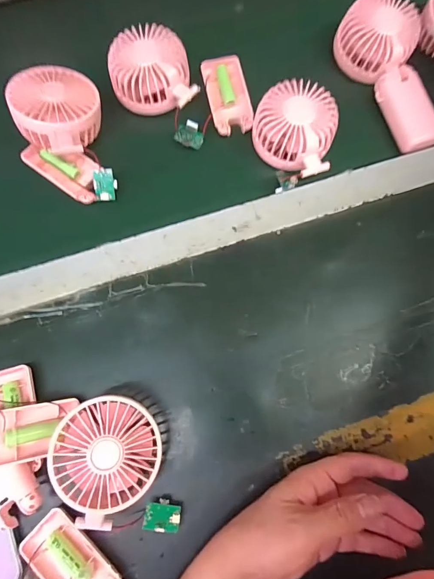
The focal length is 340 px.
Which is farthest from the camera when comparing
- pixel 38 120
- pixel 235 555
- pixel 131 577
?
pixel 38 120

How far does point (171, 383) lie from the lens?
1.117ft

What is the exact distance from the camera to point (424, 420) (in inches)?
13.04

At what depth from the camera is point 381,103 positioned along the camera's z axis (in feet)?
1.320

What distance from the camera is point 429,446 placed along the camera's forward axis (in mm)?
326

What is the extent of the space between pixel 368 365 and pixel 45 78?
43.8cm

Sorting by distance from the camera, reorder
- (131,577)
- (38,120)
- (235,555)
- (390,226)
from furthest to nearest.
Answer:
(390,226)
(38,120)
(131,577)
(235,555)

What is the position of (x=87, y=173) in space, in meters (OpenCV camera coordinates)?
(-0.144, -0.128, 0.381)

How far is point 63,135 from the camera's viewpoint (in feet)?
1.139

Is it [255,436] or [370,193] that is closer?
[255,436]

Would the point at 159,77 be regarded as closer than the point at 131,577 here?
No

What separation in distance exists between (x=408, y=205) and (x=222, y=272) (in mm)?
218

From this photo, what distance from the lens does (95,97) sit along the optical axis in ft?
1.197

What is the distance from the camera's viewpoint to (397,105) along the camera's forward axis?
0.390 m

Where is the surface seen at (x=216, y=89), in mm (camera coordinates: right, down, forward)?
(-1, -232, 403)

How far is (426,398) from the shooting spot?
33.8cm

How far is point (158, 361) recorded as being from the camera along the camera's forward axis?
1.132 feet

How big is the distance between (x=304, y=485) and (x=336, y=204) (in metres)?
0.277

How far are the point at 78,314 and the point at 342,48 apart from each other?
42.6 cm

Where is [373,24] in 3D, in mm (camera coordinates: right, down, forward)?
(174, -295, 390)

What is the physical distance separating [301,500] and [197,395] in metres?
0.125

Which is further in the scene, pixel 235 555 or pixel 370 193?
pixel 370 193

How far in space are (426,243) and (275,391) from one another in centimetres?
22.6
